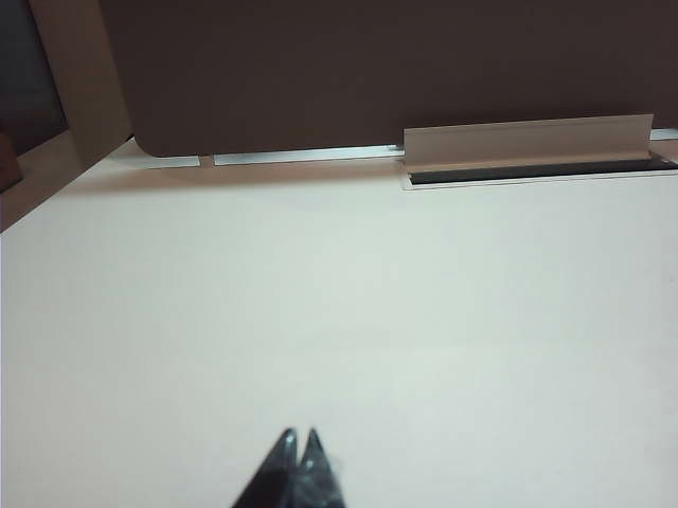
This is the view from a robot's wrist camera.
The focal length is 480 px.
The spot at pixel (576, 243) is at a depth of 495 mm.
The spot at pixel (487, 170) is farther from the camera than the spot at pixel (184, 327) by 308 mm.
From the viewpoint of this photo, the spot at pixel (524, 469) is 267 mm away.
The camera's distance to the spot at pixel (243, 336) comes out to 387 mm.
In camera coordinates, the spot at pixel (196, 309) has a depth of 426 mm.
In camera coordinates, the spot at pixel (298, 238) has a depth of 541 mm.
